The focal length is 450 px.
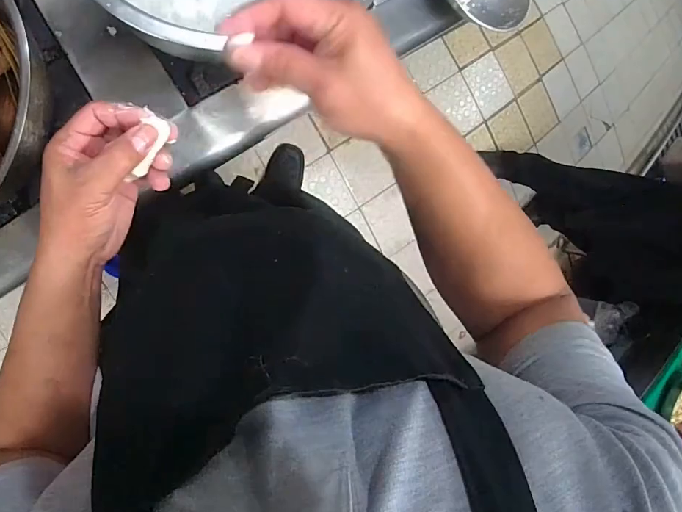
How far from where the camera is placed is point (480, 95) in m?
1.546

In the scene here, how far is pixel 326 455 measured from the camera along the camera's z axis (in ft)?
0.629

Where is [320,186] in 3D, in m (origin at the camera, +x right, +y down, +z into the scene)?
(-0.063, -0.215, 1.407)

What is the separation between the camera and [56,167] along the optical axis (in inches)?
10.29

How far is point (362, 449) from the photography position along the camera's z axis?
20.2 centimetres

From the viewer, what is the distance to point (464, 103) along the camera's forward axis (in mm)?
1534

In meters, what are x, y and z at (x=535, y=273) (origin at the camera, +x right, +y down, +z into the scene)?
(0.157, 0.017, 0.336)

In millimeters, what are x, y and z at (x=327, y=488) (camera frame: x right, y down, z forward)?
(1, 98, 175)

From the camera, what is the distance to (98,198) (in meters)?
0.266

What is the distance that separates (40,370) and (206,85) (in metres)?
0.387

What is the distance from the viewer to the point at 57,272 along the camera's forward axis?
279 mm

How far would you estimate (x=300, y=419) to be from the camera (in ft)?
0.685

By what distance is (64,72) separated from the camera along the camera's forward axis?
444mm
